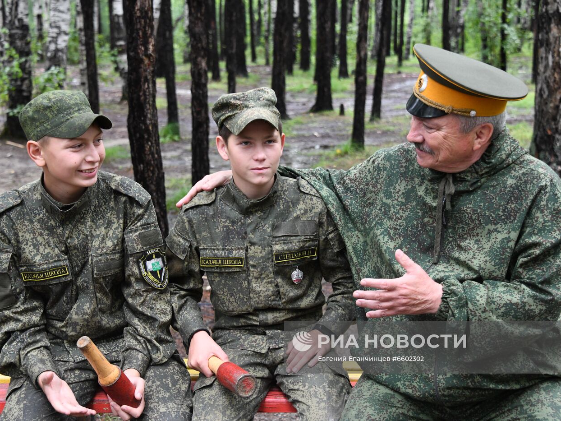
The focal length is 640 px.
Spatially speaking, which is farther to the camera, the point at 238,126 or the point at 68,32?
the point at 68,32

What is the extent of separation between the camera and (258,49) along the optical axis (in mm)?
41727

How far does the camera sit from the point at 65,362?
2.74m

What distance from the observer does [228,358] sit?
2726mm

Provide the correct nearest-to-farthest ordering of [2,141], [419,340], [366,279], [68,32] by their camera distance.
[366,279], [419,340], [2,141], [68,32]

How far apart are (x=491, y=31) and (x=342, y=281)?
48.4 feet

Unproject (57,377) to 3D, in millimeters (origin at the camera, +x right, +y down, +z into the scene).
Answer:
(-884, 661, 2550)

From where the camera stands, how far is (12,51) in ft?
39.5

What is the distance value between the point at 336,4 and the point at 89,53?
18635 millimetres

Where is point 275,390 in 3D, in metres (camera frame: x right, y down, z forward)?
(-0.02, 0.78, 2.80)

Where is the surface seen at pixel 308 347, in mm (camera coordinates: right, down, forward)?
(118, 582, 2730)

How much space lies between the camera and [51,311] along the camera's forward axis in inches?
110

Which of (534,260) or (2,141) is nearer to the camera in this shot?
(534,260)

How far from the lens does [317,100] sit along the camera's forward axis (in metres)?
16.7

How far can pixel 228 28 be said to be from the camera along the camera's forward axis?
13569mm

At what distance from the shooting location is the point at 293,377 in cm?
271

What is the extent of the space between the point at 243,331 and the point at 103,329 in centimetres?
61

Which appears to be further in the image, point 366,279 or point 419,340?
point 419,340

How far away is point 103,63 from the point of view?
71.6 feet

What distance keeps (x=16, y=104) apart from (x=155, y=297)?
11150 millimetres

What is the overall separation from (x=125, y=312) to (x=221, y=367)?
2.01 feet

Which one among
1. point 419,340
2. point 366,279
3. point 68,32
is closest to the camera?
point 366,279

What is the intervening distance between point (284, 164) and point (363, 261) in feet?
25.0
